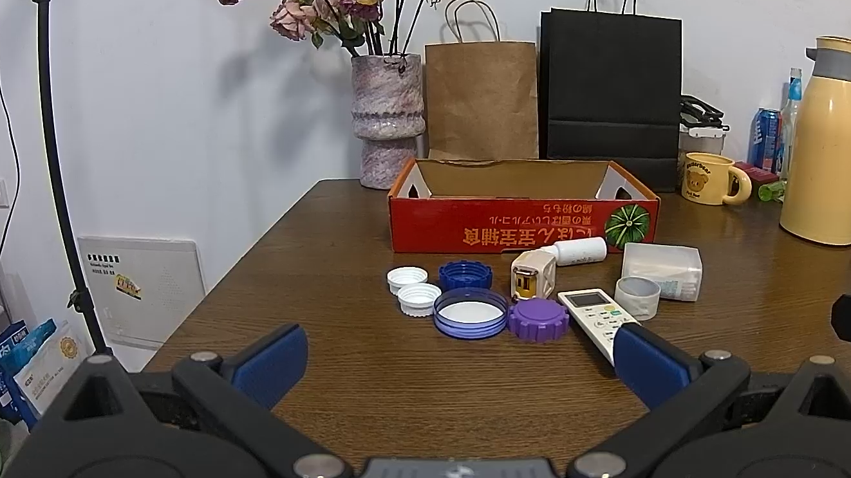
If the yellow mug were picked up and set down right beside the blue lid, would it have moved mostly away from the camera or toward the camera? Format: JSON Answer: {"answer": "toward the camera"}
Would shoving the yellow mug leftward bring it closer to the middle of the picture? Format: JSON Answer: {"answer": "yes"}
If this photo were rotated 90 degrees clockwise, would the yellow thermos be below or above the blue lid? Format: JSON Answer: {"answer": "below"}
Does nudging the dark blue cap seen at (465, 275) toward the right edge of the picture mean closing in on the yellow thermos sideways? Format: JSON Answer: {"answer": "yes"}
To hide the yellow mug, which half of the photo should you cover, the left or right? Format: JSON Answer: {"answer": "right"}
